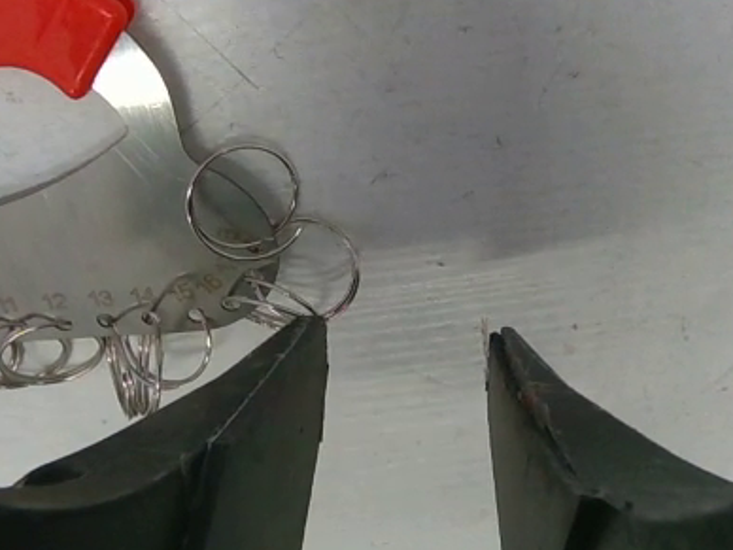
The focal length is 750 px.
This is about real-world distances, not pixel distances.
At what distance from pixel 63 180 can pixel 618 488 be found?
12.8 cm

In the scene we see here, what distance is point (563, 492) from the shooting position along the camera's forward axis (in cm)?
6.9

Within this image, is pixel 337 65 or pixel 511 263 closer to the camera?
pixel 337 65

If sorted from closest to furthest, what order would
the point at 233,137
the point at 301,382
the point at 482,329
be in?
the point at 301,382 < the point at 233,137 < the point at 482,329

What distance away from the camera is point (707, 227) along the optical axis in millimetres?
160

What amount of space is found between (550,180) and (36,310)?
0.121 metres

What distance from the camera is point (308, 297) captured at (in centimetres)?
17.5

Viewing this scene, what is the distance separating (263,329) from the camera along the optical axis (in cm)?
18.1

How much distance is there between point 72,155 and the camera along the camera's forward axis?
0.152 metres

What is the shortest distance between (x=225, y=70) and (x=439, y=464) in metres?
0.126

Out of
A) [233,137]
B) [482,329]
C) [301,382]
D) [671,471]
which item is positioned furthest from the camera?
[482,329]

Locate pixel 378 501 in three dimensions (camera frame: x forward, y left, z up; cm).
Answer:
(22.4, -0.4, -6.7)

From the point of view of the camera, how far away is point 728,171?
15.1 centimetres

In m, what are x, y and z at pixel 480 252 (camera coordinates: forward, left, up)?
(0.166, -0.026, 0.005)

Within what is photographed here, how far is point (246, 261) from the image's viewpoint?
16.8 centimetres

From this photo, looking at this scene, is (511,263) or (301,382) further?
(511,263)

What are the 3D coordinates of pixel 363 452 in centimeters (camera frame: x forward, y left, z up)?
(21.0, 0.0, -4.9)

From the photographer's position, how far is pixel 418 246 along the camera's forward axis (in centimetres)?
16.5

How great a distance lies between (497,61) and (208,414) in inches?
3.31

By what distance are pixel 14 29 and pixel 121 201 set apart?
0.128 feet

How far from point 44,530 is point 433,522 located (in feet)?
0.650

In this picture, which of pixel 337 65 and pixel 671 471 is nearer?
pixel 671 471

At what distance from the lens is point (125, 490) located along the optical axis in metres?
0.067
